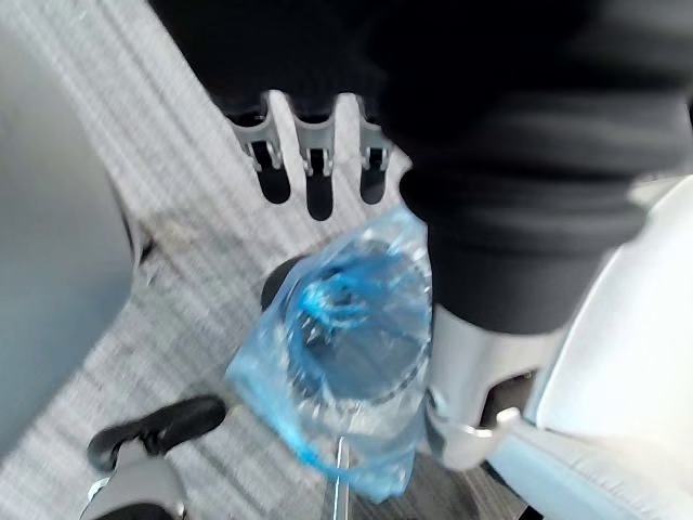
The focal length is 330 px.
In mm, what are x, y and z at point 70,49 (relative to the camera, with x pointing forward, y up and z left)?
(466, 314, 411)

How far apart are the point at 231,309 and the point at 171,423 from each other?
0.633 feet

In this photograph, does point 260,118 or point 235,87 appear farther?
point 260,118

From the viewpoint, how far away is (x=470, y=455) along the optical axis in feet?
0.270

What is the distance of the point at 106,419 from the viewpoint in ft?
1.666

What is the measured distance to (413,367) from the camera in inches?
16.97

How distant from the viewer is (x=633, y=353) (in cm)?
45.0

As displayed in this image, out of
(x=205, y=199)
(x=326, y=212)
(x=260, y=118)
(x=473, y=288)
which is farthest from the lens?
(x=205, y=199)

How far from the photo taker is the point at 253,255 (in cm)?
58.0

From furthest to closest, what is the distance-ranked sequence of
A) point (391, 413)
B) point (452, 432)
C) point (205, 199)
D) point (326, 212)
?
point (205, 199)
point (391, 413)
point (326, 212)
point (452, 432)

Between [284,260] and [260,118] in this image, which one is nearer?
[260,118]

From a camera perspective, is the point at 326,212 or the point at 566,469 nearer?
the point at 326,212

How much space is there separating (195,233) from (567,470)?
635 millimetres

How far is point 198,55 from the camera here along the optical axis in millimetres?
66

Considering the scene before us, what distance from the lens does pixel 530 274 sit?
51mm

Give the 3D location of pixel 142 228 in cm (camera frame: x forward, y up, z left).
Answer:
(50.9, 6.2, 33.2)

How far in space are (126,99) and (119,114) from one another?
0.025 m

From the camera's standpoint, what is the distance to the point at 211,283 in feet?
1.821

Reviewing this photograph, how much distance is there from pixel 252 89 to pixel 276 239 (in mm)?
535

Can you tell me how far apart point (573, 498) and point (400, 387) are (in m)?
0.284

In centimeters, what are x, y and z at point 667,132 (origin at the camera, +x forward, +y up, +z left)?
(4.3, 1.8, -4.1)

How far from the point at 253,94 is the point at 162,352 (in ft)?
1.871

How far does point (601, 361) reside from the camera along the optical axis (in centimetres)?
45.5
